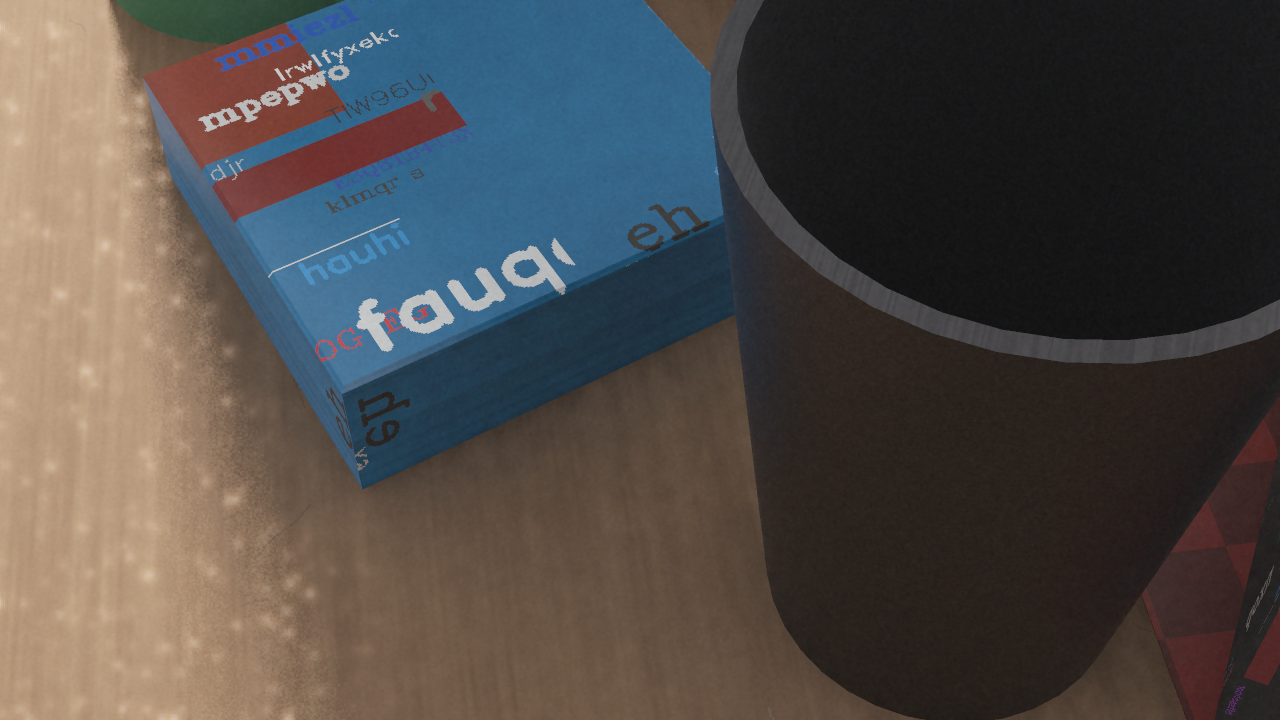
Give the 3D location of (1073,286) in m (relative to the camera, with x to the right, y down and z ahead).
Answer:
(0.063, -0.011, 0.264)

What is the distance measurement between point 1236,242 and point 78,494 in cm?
17.9

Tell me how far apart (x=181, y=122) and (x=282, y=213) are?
0.03m

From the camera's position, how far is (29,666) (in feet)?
0.89

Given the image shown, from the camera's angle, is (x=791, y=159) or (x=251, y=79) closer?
(x=791, y=159)

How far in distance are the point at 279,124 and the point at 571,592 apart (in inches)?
3.68

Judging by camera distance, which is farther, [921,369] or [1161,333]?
[1161,333]

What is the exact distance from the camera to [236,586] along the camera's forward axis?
0.914 ft

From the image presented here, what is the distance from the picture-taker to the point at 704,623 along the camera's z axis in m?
0.27

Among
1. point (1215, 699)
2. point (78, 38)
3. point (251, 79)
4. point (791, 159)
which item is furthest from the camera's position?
point (78, 38)

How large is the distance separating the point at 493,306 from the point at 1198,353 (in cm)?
12.5

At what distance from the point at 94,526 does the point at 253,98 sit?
76 mm

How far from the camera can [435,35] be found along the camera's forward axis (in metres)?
0.32

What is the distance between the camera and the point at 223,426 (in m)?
0.30

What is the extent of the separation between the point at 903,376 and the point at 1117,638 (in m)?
0.10

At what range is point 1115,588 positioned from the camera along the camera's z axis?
0.765 ft

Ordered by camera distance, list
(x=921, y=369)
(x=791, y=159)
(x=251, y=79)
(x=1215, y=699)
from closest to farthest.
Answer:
(x=921, y=369)
(x=791, y=159)
(x=1215, y=699)
(x=251, y=79)

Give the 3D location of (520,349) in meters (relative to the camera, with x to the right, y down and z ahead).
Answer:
(-0.019, -0.002, 0.285)

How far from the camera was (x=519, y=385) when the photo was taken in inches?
11.49

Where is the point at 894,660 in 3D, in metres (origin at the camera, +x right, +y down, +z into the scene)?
(0.035, 0.041, 0.250)

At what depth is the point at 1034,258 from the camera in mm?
265

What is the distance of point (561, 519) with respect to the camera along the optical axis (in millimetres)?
286

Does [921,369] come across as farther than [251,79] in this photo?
No
